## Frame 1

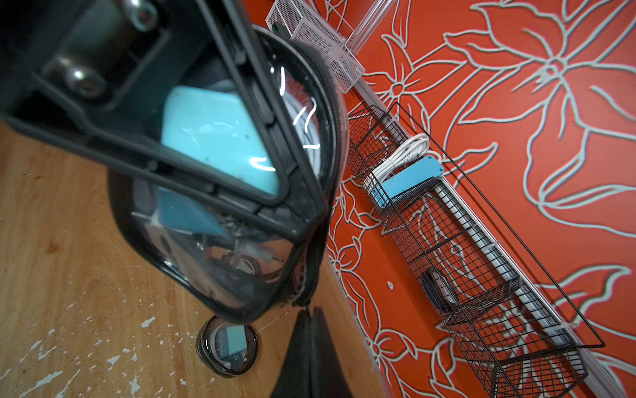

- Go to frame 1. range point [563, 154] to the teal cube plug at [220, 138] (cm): 59
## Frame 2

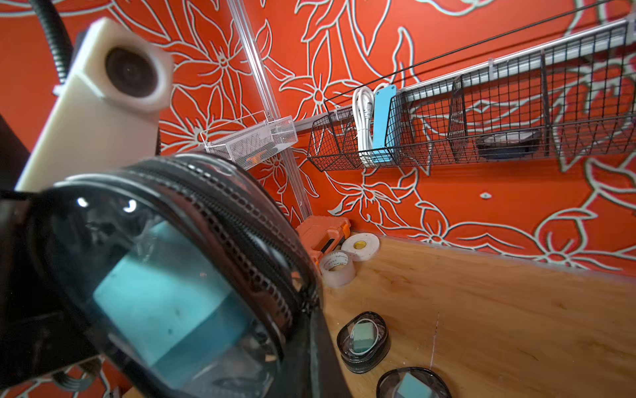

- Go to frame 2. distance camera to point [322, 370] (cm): 6
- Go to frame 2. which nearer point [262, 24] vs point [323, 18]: point [323, 18]
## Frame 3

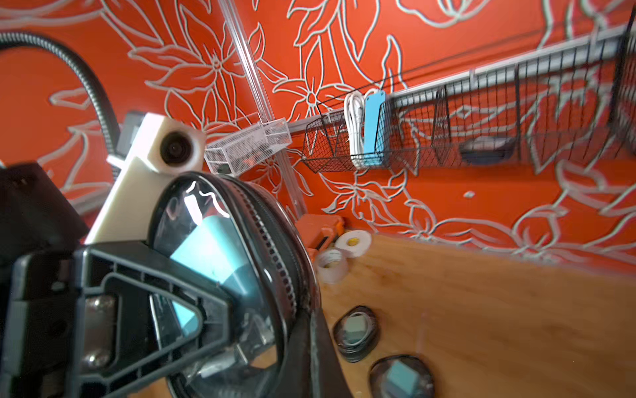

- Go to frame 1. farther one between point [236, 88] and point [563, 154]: point [563, 154]
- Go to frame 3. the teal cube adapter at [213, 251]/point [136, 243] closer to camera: teal cube adapter at [213, 251]
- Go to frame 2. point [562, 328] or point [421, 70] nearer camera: point [562, 328]
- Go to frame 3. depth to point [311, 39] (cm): 62
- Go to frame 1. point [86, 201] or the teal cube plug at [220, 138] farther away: point [86, 201]
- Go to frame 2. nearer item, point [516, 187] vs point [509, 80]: point [509, 80]
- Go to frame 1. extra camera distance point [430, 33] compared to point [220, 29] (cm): 51
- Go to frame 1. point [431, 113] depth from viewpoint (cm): 57
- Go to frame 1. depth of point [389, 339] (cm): 62
